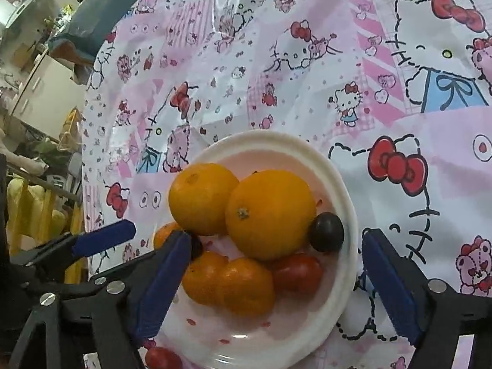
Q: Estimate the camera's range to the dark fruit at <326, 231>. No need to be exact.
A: Approximately 15 cm
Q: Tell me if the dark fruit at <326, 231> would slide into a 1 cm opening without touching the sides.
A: No
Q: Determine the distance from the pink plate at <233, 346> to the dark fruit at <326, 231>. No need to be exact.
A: Approximately 12 cm
